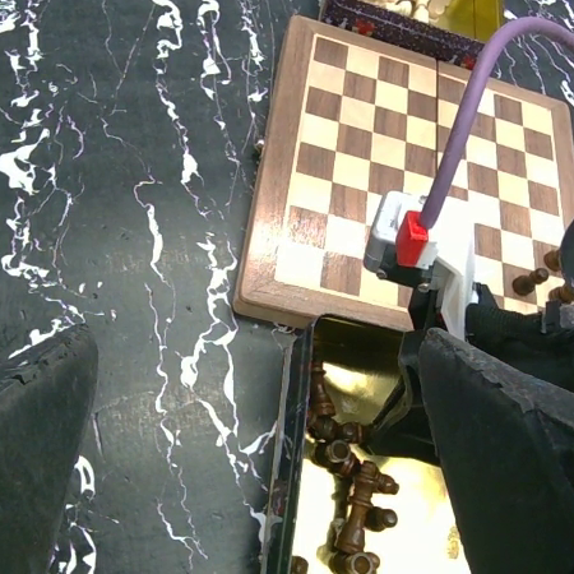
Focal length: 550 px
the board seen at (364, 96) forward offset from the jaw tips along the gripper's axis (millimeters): 340
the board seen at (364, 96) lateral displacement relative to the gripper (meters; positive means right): 0.087
